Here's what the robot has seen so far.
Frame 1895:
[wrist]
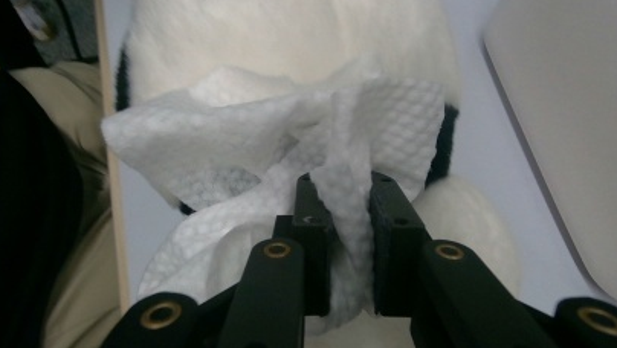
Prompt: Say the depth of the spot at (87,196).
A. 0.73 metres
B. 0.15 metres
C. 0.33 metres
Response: C

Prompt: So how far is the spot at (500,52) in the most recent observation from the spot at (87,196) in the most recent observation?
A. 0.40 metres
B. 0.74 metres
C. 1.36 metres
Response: A

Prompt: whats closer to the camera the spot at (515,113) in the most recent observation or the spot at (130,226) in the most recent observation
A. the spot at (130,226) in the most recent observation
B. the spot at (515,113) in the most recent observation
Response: A

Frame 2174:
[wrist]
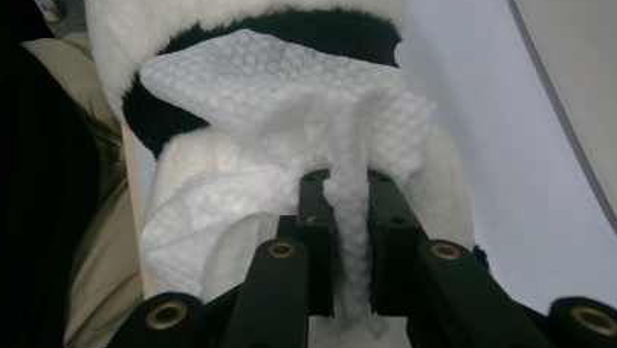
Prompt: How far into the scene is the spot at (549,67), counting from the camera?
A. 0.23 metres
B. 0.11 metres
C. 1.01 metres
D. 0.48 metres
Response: A

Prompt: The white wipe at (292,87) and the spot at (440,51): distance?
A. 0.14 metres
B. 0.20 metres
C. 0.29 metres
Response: B

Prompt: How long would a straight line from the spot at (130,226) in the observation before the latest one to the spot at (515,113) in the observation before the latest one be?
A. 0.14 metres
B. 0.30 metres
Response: B

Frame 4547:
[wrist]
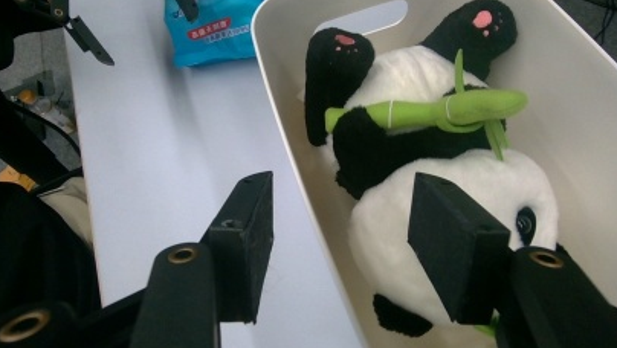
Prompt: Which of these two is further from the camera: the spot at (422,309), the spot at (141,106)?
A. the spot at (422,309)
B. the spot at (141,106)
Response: B

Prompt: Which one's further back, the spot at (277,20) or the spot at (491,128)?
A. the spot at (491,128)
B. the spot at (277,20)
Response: B

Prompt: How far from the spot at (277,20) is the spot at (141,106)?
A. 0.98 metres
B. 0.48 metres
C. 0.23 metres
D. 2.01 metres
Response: C

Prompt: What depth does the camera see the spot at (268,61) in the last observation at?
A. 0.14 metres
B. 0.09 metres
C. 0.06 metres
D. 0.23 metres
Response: D

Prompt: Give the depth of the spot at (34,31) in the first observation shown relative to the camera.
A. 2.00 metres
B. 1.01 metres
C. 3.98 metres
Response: B

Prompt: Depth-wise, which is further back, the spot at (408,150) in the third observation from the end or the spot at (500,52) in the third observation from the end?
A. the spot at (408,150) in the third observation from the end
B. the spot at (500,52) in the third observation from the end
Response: B

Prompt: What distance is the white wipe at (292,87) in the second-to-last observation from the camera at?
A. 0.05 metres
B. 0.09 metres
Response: B

